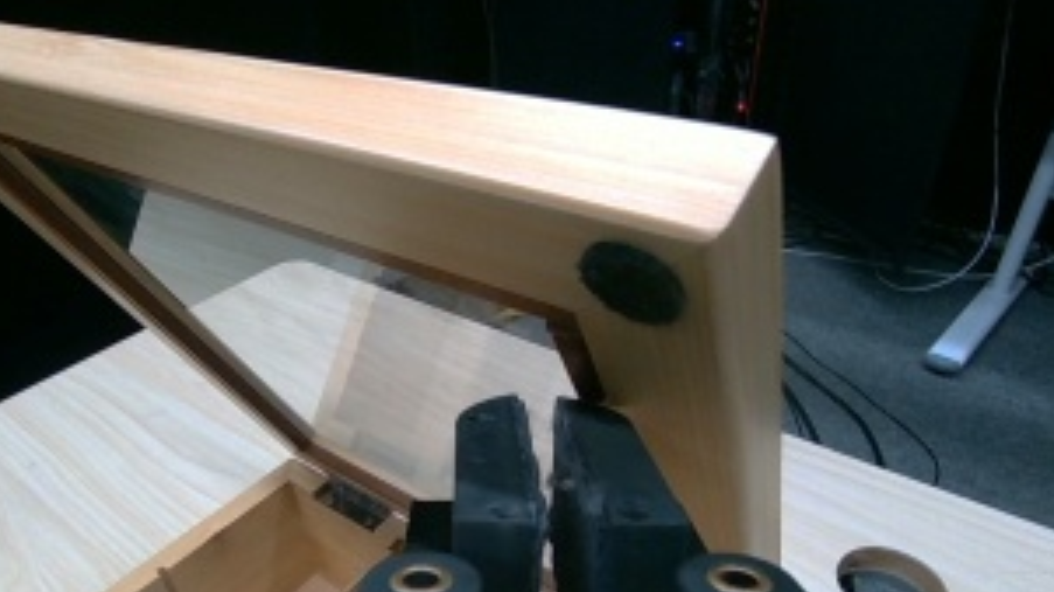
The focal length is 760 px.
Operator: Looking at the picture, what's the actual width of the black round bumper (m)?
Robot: ~0.011 m.
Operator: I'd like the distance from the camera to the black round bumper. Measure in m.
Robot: ~0.078 m.
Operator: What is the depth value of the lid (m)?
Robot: ~0.091 m.
